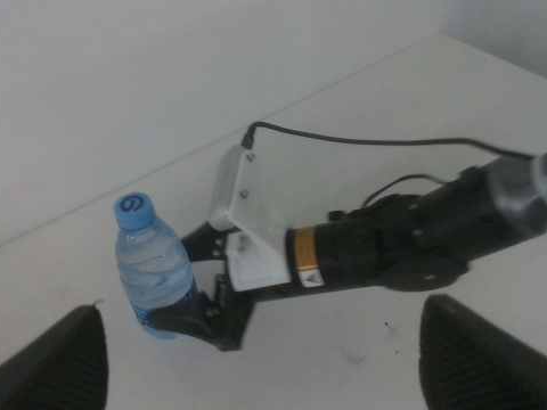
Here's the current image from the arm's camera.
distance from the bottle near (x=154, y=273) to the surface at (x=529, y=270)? 37.0 cm
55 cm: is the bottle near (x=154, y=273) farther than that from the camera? nope
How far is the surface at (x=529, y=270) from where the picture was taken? 52.9 cm
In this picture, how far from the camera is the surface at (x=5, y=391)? 7.8 cm
